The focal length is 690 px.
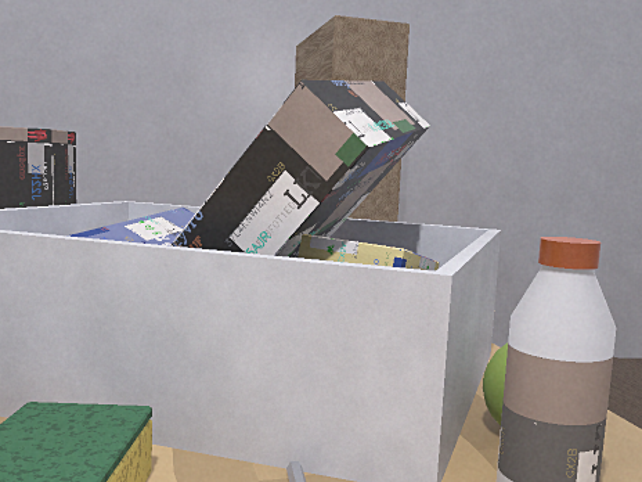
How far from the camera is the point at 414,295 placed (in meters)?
0.357

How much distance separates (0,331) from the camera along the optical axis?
44.9 centimetres

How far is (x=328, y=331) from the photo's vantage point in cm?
37.4

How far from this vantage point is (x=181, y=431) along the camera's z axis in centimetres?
41.2

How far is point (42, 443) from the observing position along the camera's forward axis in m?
0.324

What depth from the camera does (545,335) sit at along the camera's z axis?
33.2cm

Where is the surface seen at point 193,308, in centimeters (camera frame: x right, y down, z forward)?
(-7.3, 3.9, 40.1)

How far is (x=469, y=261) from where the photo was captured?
0.417 meters

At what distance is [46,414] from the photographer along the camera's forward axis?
0.360 metres

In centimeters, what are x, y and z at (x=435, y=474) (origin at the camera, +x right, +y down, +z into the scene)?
(6.1, 12.5, 36.2)

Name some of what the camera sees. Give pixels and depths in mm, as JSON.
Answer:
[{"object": "box", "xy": [306, 168], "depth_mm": 417}, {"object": "bottle", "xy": [556, 387], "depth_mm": 332}]
